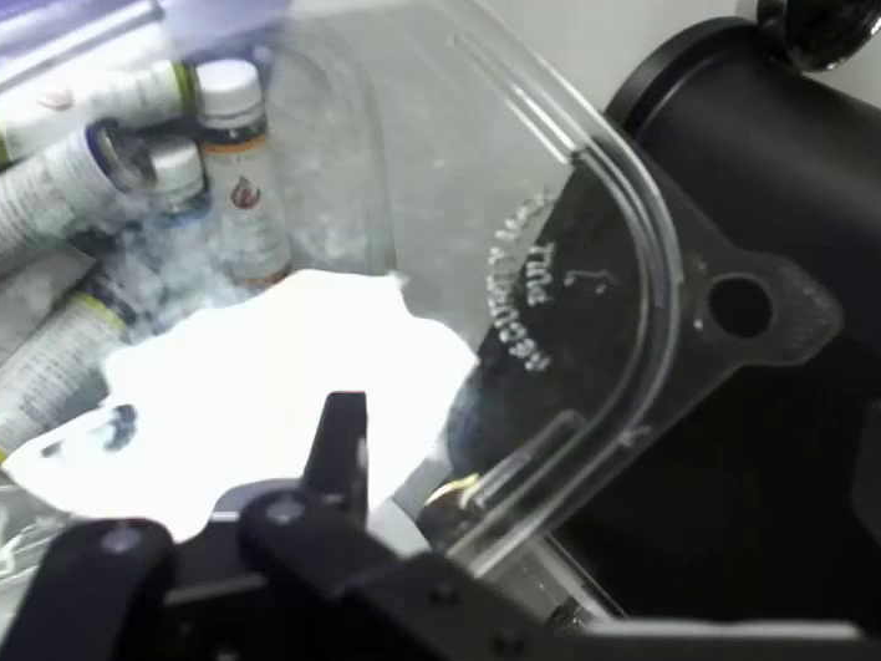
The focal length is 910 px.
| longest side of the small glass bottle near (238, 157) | 80 mm. |
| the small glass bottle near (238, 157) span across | 21 mm. |
